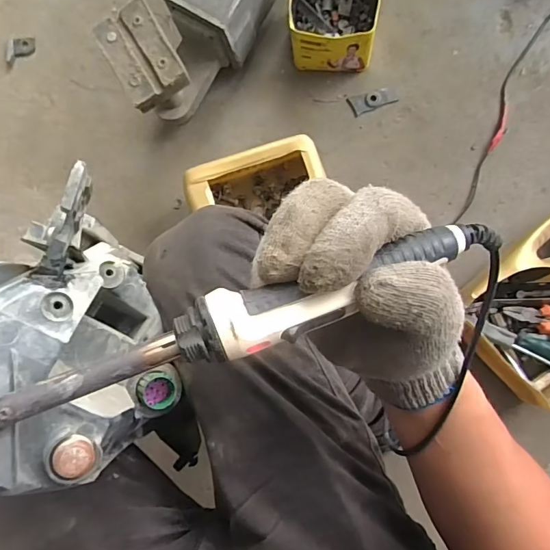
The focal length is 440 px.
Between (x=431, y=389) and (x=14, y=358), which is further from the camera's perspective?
(x=431, y=389)

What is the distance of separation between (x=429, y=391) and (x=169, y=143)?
65.7cm

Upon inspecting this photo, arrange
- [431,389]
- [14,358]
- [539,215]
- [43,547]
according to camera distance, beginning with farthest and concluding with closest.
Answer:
[539,215] > [43,547] > [431,389] > [14,358]

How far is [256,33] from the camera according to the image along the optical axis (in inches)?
30.01

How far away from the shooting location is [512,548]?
0.271 meters

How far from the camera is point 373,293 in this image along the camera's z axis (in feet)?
0.585

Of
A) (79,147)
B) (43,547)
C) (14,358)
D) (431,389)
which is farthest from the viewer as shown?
(79,147)

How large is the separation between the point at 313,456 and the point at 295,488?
32 mm

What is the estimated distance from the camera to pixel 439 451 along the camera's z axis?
268mm

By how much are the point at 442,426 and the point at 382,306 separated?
0.436 feet

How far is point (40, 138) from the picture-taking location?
80.3cm

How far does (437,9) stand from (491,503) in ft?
2.594

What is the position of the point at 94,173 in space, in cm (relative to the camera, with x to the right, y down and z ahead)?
(-31.0, -17.1, 80.1)

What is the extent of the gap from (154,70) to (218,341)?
21.01 inches

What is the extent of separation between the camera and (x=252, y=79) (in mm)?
787

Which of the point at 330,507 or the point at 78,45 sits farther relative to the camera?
the point at 78,45

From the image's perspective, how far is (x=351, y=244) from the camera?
17.7 centimetres

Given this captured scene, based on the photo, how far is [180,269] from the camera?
0.332 meters

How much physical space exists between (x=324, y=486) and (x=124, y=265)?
0.213 meters

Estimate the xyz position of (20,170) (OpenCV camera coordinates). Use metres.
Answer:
(-0.431, -0.172, 0.794)

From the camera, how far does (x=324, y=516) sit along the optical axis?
31.0 cm

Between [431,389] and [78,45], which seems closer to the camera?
[431,389]

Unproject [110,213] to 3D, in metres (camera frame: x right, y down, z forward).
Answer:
(-0.288, -0.103, 0.809)
